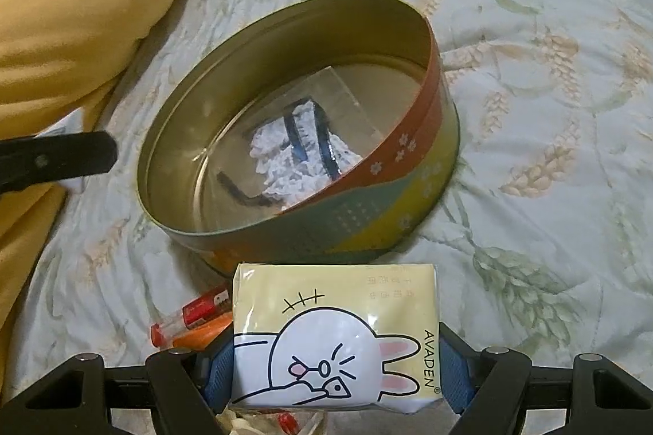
how long is the thing, the yellow tissue pack
Give it in cm. Roughly is fine.
=> 6 cm
Need depth of the yellow tissue pack from the camera. Give it in cm. Roughly is fine.
=> 12 cm
How about the yellow tissue pack, does it exceed 8 cm across?
=> nope
At what distance from the camera does the tin appear (cm)? Roughly is fine.
=> 31 cm
